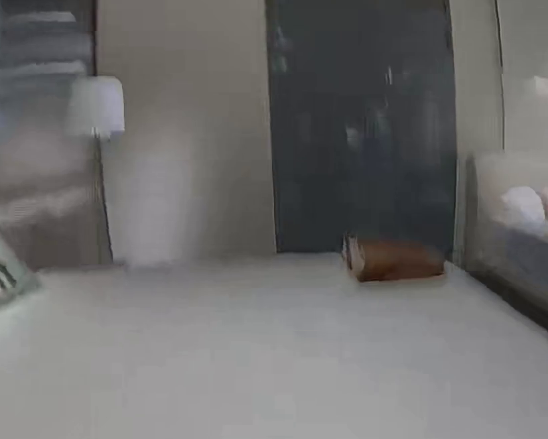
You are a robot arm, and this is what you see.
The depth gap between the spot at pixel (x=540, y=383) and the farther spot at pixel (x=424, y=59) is 225cm.
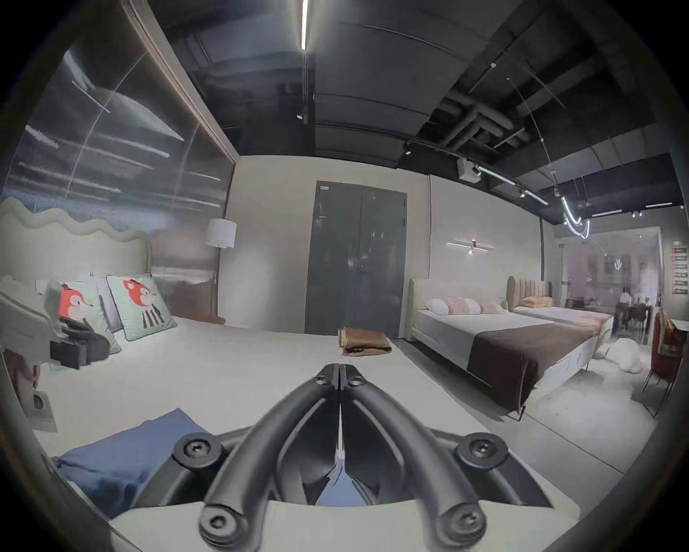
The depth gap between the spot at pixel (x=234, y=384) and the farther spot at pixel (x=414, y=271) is 252cm.
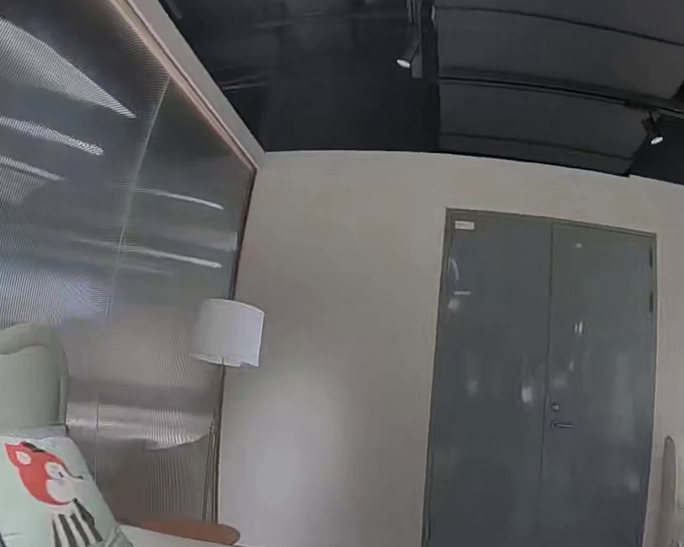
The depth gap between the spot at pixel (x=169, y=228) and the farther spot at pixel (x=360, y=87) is 106cm.
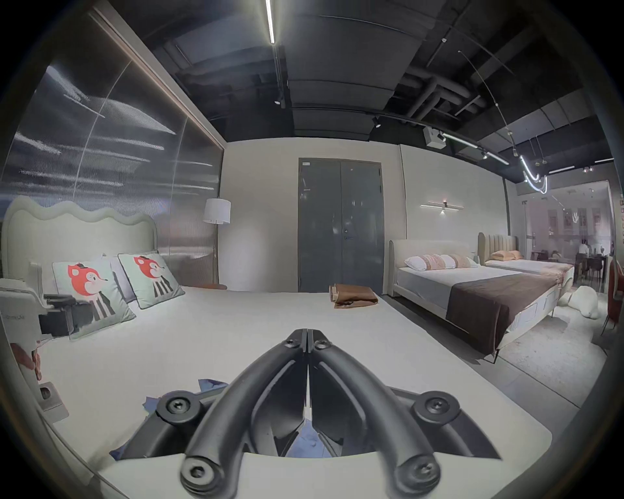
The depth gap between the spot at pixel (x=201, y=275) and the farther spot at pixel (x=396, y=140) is 61cm.
